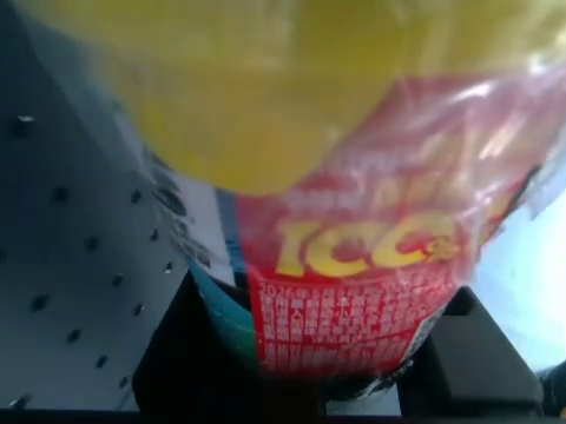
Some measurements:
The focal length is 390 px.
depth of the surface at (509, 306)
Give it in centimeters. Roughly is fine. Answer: 28
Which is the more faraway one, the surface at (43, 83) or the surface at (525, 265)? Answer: surface at (525, 265)
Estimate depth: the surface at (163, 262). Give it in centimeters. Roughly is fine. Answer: 18
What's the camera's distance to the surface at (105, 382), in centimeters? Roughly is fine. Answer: 16
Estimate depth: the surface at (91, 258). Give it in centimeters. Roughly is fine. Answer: 13
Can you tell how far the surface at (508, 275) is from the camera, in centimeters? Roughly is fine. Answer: 30
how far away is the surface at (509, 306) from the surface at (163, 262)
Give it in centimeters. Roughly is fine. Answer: 25
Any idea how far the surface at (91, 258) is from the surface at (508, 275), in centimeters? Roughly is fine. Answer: 29
